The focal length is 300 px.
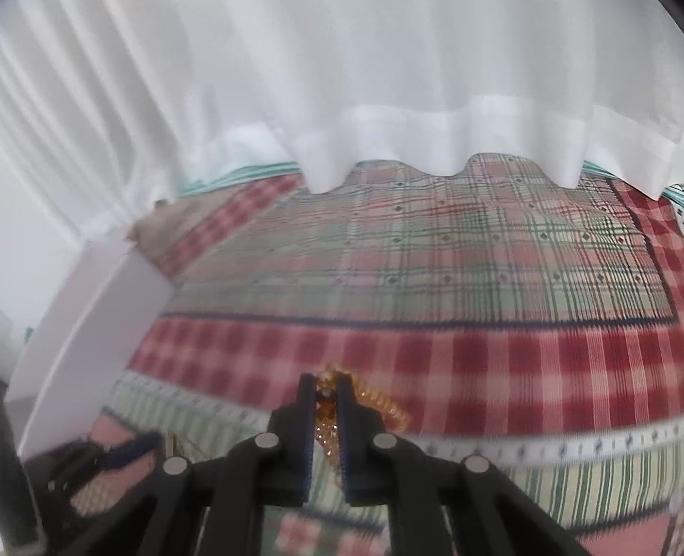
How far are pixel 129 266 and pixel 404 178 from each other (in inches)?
14.74

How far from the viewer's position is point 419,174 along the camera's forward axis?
14.31 inches

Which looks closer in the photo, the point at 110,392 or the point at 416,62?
the point at 416,62

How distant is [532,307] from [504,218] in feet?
0.360

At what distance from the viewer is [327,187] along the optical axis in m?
0.393

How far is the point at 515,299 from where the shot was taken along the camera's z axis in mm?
219

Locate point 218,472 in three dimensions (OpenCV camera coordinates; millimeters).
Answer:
(-31, 49, 60)

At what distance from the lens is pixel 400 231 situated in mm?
311

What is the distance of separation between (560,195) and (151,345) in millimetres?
545

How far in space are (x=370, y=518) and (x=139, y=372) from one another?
1.075 feet

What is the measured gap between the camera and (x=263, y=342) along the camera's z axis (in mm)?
277

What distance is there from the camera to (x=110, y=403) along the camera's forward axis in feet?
0.947

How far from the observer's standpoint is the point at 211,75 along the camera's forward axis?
39.2 centimetres

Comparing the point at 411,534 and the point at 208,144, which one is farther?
the point at 208,144

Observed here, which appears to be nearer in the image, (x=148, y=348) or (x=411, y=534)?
(x=411, y=534)

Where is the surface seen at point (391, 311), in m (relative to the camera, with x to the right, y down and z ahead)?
(0.043, 0.028, 0.254)

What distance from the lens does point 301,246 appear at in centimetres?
34.9

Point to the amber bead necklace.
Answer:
[329,412]
